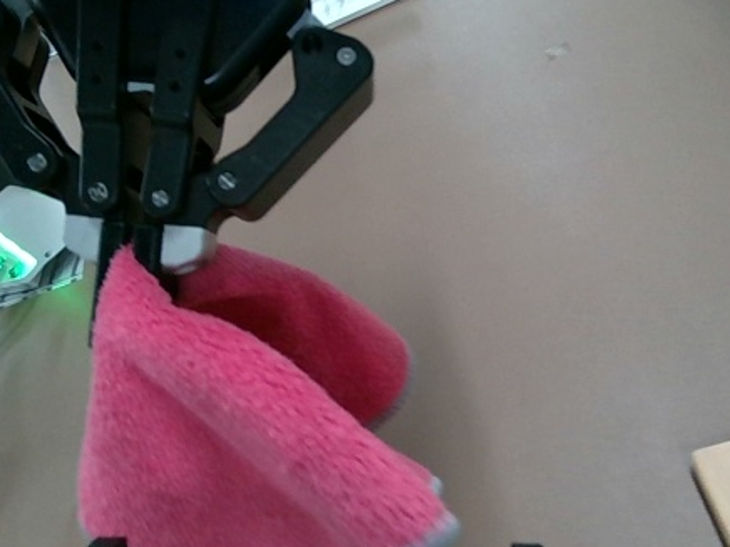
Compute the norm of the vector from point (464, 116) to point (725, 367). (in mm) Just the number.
406
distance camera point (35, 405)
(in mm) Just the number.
702
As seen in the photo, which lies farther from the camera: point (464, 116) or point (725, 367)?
point (464, 116)
